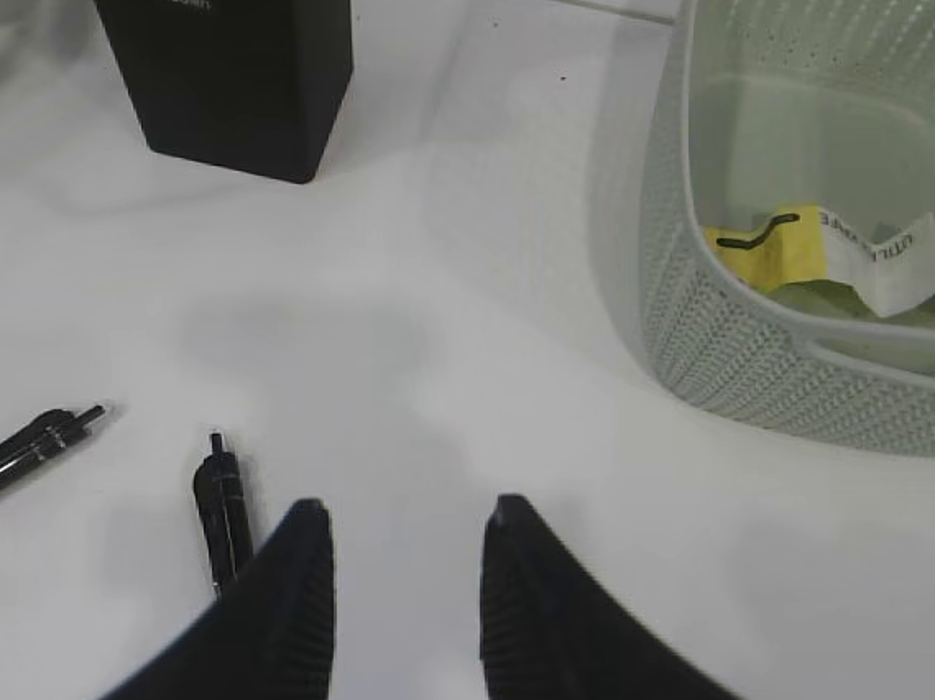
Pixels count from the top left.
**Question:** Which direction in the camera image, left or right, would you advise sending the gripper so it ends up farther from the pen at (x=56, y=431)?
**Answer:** Right.

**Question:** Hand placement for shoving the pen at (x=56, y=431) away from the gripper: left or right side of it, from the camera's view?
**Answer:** Right.

